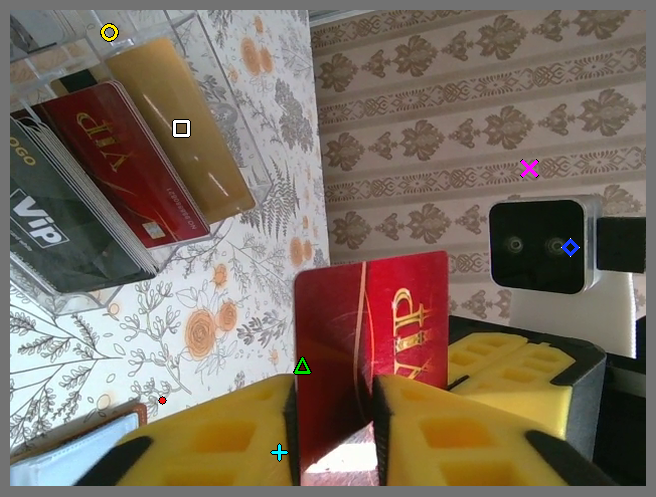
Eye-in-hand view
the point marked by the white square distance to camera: 19 cm
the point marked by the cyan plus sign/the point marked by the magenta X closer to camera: The point marked by the cyan plus sign
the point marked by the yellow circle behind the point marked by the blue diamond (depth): 9 cm
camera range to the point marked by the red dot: 28 cm
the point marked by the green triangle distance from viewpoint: 8 cm
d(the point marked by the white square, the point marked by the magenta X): 57 cm
